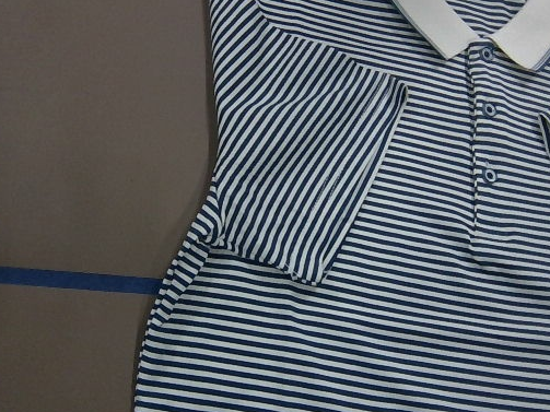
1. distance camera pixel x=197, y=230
It's 30.7 cm away.
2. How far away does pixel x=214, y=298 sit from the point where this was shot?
Its depth is about 30.7 cm.
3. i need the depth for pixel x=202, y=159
I'd estimate 33.6 cm.
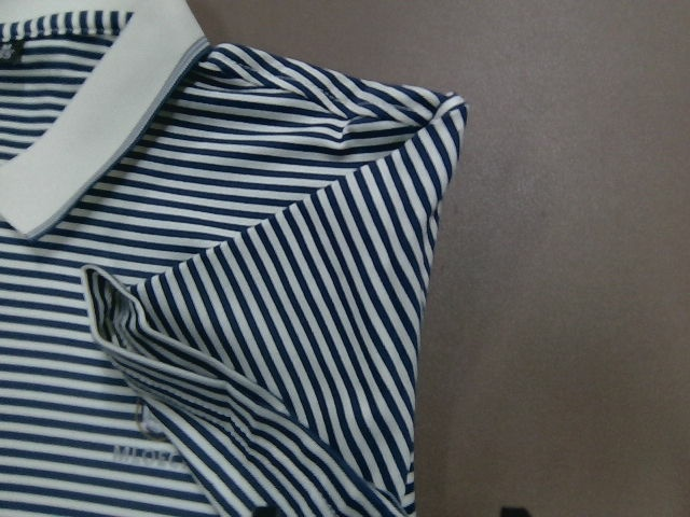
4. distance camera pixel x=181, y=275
It's 19.8 cm away.
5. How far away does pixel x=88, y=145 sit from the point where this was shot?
Its depth is about 21.0 cm.
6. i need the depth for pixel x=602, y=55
I'd estimate 20.7 cm.
